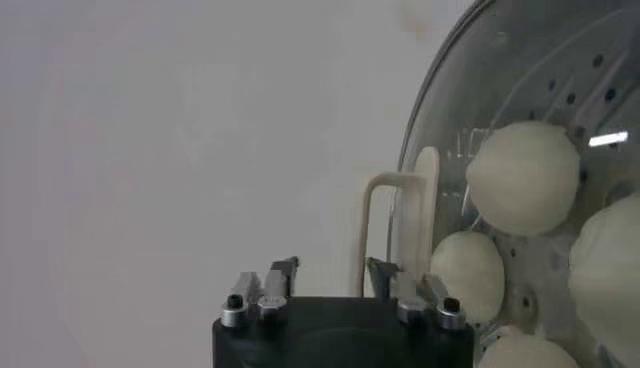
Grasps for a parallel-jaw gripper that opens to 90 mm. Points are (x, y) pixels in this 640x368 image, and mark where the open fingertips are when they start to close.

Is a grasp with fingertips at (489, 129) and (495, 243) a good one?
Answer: No

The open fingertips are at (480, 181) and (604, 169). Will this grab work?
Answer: Yes

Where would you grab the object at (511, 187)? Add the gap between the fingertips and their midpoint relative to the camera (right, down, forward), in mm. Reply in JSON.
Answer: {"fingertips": [[519, 118], [529, 245]], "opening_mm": 85, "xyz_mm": [134, -3, 216]}

